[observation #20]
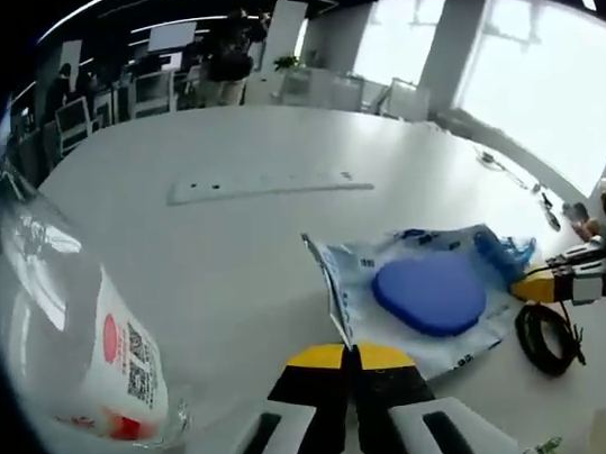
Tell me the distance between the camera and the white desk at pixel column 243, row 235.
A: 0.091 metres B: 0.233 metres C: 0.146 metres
B
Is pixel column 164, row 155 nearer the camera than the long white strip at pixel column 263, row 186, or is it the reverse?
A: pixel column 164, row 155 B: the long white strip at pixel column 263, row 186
B
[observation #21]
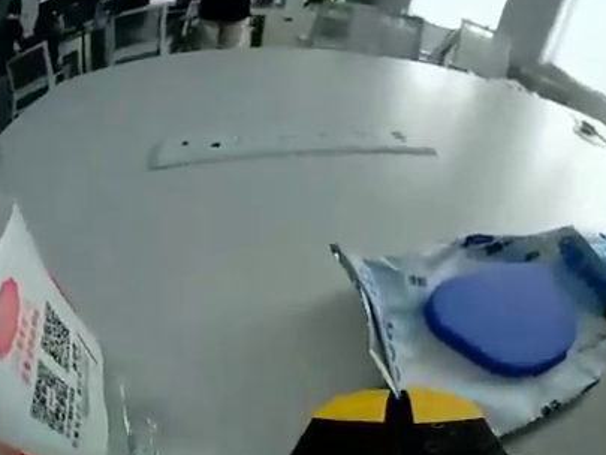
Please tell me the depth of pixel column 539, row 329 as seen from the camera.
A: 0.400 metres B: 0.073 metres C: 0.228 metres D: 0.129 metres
D
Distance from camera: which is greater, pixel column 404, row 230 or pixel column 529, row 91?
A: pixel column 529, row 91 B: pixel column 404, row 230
A
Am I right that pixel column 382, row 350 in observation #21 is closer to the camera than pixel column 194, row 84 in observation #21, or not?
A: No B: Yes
B
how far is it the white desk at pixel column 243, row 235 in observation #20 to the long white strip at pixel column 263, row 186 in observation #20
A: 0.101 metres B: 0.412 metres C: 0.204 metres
A
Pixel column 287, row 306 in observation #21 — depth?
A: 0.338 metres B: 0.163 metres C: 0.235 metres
B
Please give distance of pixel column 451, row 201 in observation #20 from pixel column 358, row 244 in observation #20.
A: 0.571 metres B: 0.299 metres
B
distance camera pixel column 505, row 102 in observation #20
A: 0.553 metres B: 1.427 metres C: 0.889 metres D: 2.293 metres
B
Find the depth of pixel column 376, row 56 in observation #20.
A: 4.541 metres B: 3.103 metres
B
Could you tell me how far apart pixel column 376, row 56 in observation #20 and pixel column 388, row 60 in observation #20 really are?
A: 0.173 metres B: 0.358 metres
B
